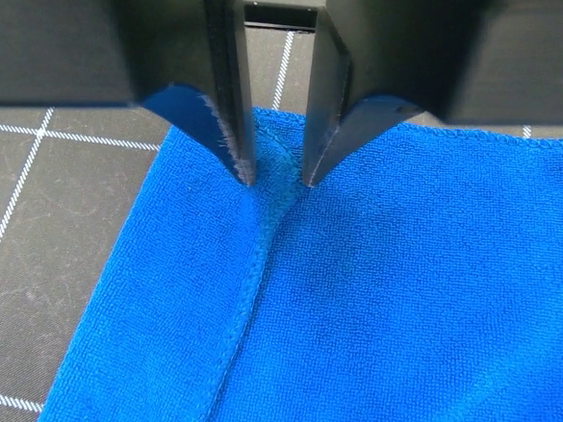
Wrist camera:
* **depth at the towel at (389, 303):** 140 millimeters
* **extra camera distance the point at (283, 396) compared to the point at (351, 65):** 69 millimeters
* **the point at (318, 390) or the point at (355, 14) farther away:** the point at (318, 390)
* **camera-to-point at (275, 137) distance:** 160 millimeters
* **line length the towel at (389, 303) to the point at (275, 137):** 80 millimeters
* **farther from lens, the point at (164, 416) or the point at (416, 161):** the point at (416, 161)
